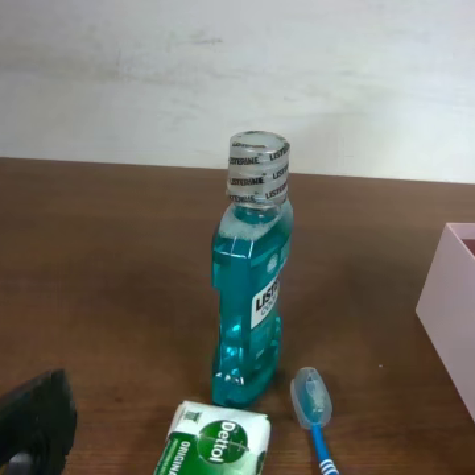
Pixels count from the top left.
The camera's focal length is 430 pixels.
| tool tip to the toothbrush at <308, 391> along axis | 13 cm |
| tip-to-green-and-white soap pack at <218, 440> offset | left 4 cm; down 13 cm; forward 9 cm |
| lateral and vertical TCP move to the toothbrush at <308, 391> | right 2 cm; down 14 cm |
| claw tip to the teal mouthwash bottle at <255, 224> distance | 14 cm |
